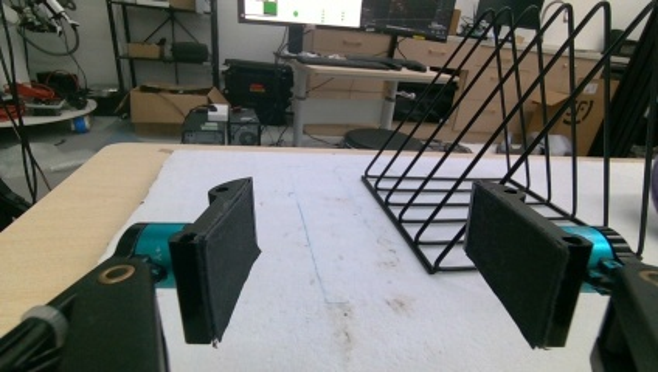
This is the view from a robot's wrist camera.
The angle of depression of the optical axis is 25°.
